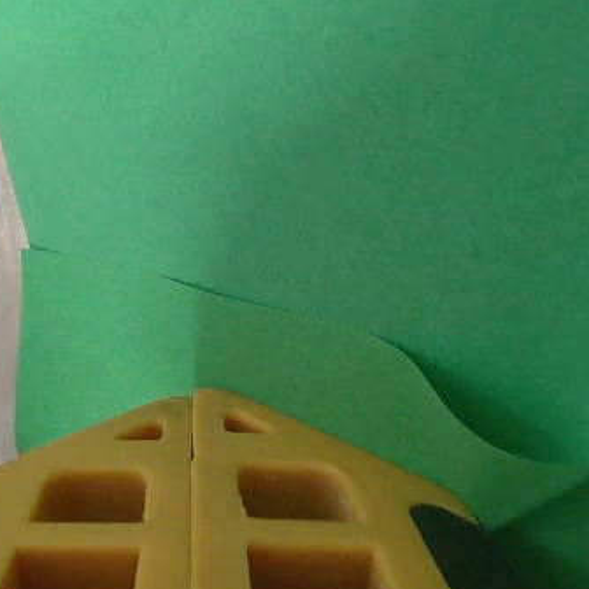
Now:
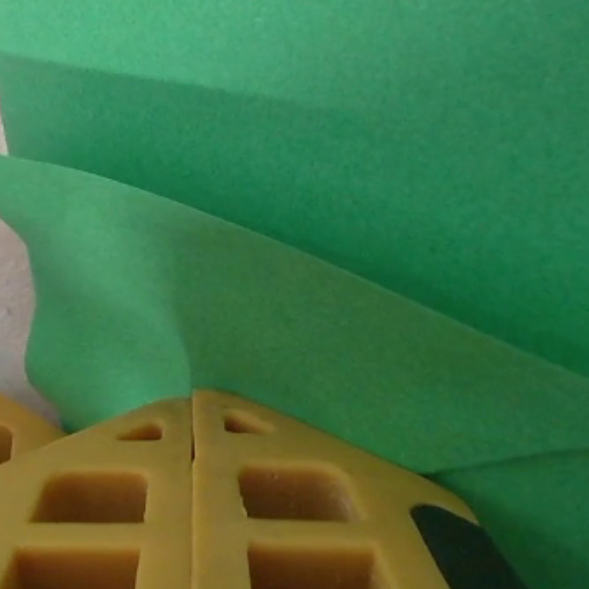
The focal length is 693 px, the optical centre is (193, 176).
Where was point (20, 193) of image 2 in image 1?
[32, 311]
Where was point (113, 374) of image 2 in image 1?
hidden
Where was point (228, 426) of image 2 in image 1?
on the gripper
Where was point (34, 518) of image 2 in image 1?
on the gripper
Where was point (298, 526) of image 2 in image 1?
on the gripper
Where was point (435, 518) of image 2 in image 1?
on the gripper
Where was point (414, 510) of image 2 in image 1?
on the gripper
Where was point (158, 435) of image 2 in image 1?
on the gripper
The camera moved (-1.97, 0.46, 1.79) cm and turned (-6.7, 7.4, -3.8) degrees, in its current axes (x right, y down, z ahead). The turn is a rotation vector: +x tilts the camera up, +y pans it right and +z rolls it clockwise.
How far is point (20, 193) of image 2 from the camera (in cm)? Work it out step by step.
Same point in image 1: (32, 311)
Lens distortion: small
With the camera's turn undone = (32, 311) rotated by (6.7, -7.4, 3.8) degrees = (-69, 218)
Shift in x = -69 − 20 = -89 px
Pixels from centre = -69 − 193 = -262 px
Depth = (focal length × move right − pixels from centre × move ahead) ÷ shift = (693 × (-1.97) − (-262) × 1.79) ÷ (-89) = (-1365.21 − (-468.98)) ÷ (-89) = -896.23 ÷ (-89) = 10.1 cm
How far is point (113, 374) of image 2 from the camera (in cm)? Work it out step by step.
Same point in image 1: hidden, so can't triangulate
Depth ≈ 10.5 cm
